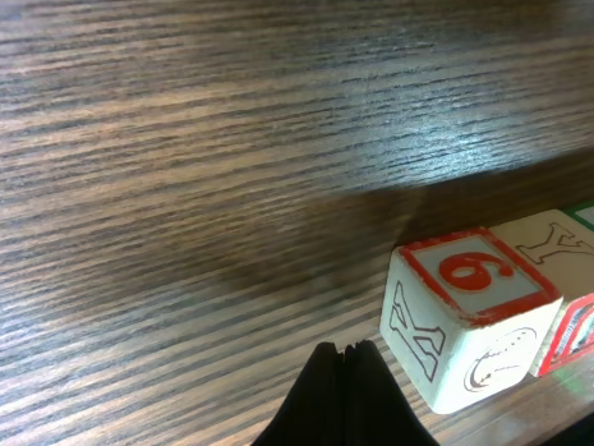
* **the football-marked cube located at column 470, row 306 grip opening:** 4.0 cm
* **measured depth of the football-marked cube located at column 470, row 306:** 8.7 cm
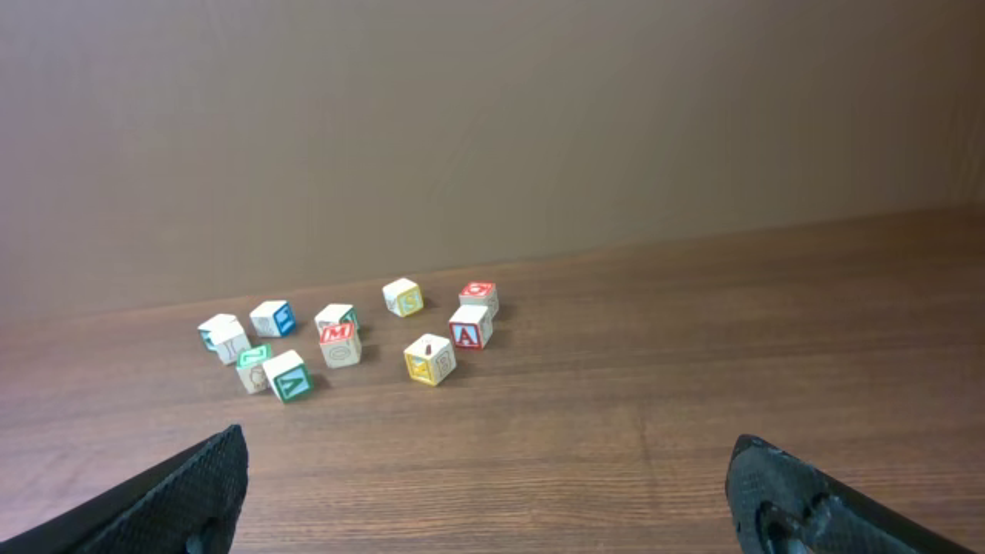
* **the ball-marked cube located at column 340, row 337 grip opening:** 3.4 cm
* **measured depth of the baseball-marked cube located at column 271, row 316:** 53.9 cm
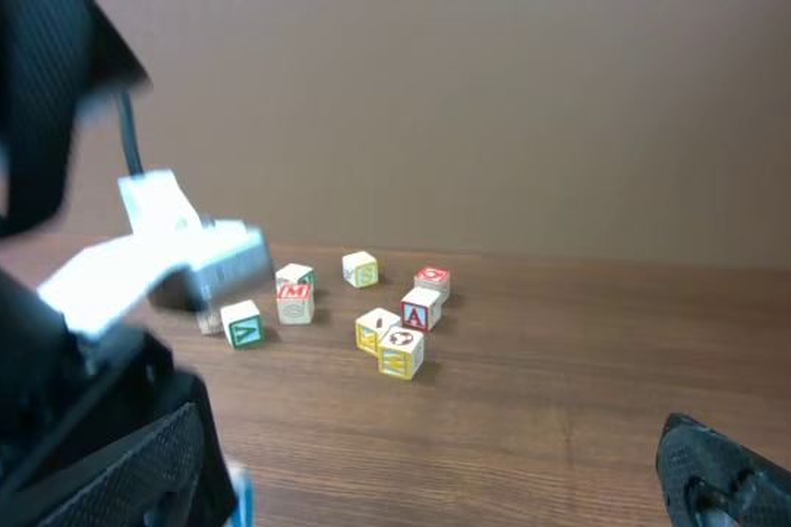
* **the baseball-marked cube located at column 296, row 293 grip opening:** 3.6 cm
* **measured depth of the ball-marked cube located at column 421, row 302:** 46.0 cm
